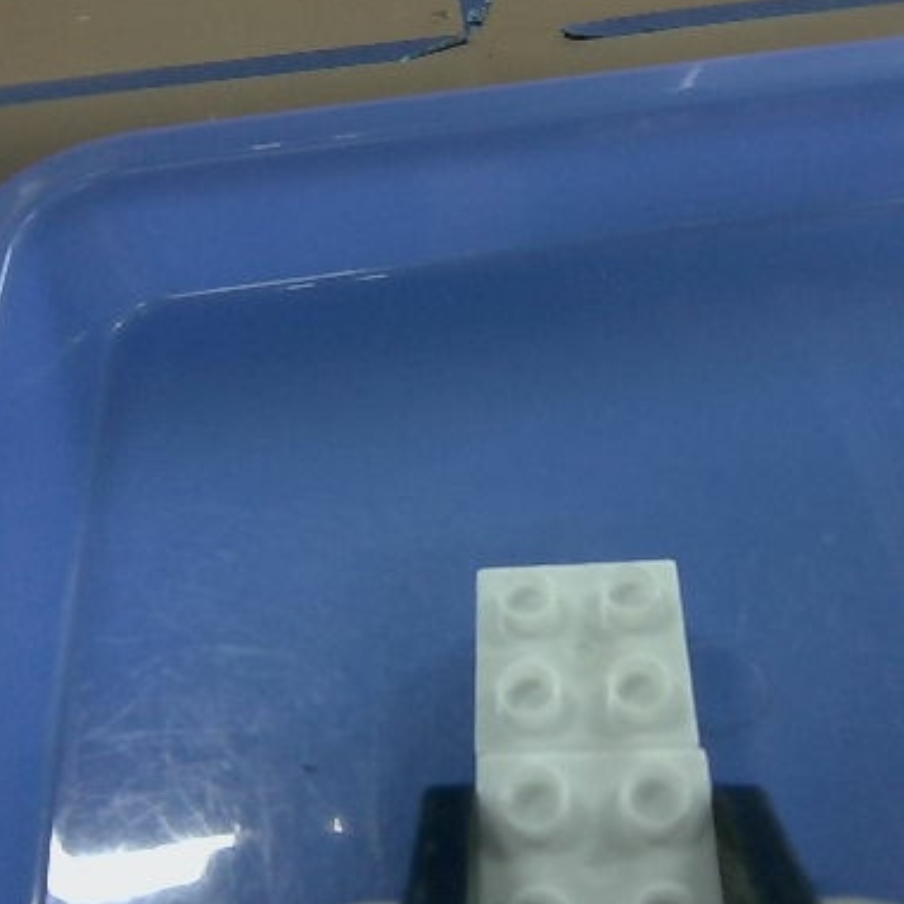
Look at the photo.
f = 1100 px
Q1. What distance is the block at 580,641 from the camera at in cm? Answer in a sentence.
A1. The block at 580,641 lies at roughly 17 cm from the camera.

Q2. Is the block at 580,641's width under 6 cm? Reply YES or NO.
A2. YES.

